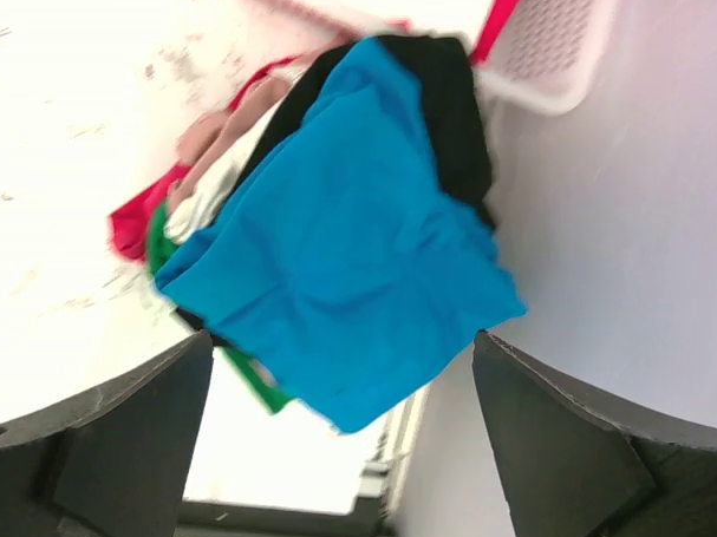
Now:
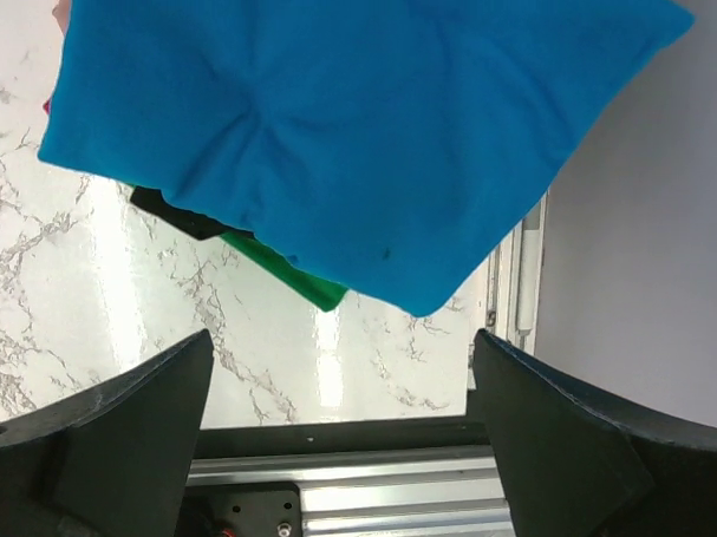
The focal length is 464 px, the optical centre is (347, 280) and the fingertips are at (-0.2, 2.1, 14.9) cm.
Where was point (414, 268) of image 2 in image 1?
[353, 401]
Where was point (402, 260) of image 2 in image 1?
[347, 396]
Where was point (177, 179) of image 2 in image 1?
[227, 315]
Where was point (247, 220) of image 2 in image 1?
[259, 349]
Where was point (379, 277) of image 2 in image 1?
[331, 403]
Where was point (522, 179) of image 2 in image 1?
[429, 361]
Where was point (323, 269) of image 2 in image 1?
[298, 391]
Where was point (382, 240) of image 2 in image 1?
[338, 381]
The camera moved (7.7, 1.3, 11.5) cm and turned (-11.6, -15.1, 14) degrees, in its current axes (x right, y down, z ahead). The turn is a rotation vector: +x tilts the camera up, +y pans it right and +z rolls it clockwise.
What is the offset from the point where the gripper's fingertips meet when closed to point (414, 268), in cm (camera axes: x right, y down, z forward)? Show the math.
Same point in image 1: (353, 401)
Lens distortion: small
Without the rotation = (353, 401) rotated by (11.6, 15.1, -14) degrees = (494, 288)
Parallax in x = 494 - 414 = 80 px
Pixels from centre = 494 - 347 = 147 px
Depth = (focal length * move right - pixels from centre * move ahead) / parallax = (464 * 7.7 - 147 * 11.5) / 80 = (3572.8 - 1690.5) / 80 = 1882.3 / 80 = 23.5 cm
Right of the camera = (x - centre x) * depth / focal length = (414 - 347) * 23.5 / 464 = 3.4 cm
Down from the camera = (y - centre y) * depth / focal length = (268 - 280) * 23.5 / 464 = -0.6 cm
Offset = (right, down, depth) - fingertips = (3.4, -0.6, 23.5) - (-0.2, 2.1, 14.9) = (3.6, -2.7, 8.6) cm
Between the fingers? no
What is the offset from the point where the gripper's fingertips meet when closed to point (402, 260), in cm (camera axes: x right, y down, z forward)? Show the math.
Same point in image 1: (347, 396)
Lens distortion: small
Without the rotation = (347, 396) rotated by (11.6, 15.1, -14) degrees = (487, 284)
Parallax in x = 487 - 402 = 85 px
Pixels from centre = 487 - 347 = 140 px
Depth = (focal length * move right - pixels from centre * move ahead) / parallax = (464 * 7.7 - 140 * 11.5) / 85 = (3572.8 - 1610) / 85 = 1962.8 / 85 = 23.1 cm
Right of the camera = (x - centre x) * depth / focal length = (402 - 347) * 23.1 / 464 = 2.7 cm
Down from the camera = (y - centre y) * depth / focal length = (260 - 280) * 23.1 / 464 = -1.0 cm
Offset = (right, down, depth) - fingertips = (2.7, -1.0, 23.1) - (-0.2, 2.1, 14.9) = (2.9, -3.1, 8.2) cm
Between the fingers? no
